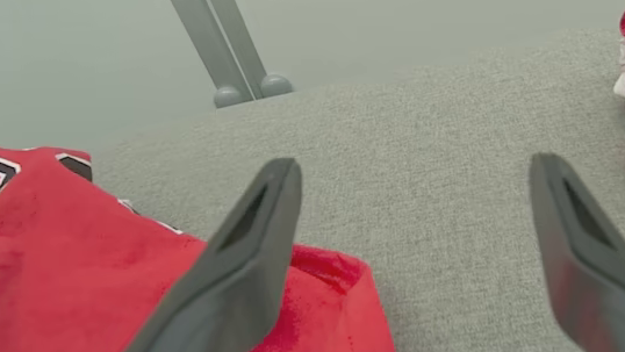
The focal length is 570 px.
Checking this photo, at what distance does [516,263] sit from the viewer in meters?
0.230

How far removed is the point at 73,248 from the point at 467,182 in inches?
7.05

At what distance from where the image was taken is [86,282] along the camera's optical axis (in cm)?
24.5

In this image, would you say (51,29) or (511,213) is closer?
(511,213)

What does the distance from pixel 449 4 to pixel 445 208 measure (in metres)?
0.500

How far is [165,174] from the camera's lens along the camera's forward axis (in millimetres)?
386

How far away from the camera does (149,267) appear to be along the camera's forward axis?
0.253 metres

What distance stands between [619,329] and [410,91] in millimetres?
326

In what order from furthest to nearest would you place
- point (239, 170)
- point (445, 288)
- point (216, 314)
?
point (239, 170), point (445, 288), point (216, 314)

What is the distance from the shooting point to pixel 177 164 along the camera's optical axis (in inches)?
15.64

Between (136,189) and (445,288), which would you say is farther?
(136,189)

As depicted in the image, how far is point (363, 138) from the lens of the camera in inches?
13.54

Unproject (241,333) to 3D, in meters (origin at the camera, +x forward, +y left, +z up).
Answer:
(0.085, 0.010, -0.022)

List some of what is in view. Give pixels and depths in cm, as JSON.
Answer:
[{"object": "garment", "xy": [0, 258], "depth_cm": 24.6}]

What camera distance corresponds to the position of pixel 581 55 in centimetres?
34.9

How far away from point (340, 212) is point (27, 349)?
141mm

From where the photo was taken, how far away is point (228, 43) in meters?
0.779

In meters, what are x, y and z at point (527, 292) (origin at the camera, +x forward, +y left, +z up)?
(0.218, -0.084, -0.045)
